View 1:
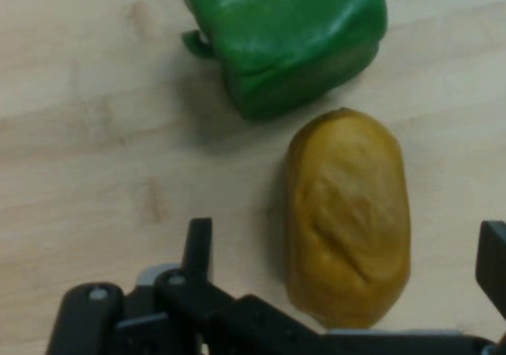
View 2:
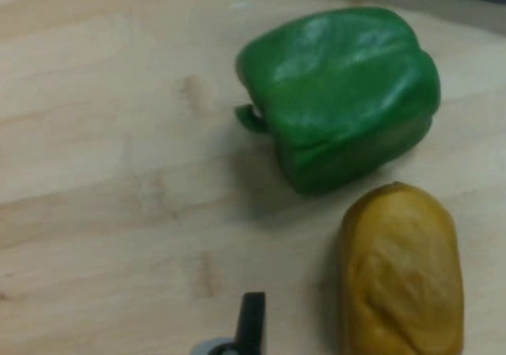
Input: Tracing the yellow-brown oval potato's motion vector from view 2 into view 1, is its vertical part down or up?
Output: up
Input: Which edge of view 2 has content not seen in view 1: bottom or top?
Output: top
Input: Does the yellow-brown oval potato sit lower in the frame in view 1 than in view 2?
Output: no
